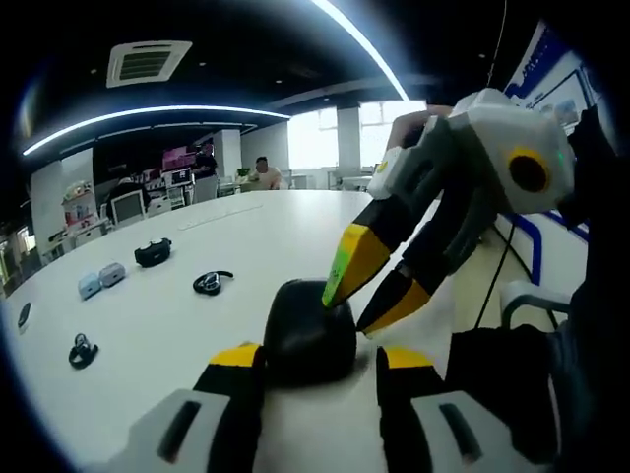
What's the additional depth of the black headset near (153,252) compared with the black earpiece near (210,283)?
5.9 cm.
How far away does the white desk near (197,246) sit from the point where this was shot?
33.0 cm.
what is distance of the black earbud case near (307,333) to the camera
9.9 cm.
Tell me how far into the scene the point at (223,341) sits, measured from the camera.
13.1 cm.
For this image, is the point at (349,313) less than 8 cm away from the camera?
No.
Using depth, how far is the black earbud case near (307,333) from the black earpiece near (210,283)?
14.6 cm.
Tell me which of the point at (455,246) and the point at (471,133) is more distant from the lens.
The point at (455,246).
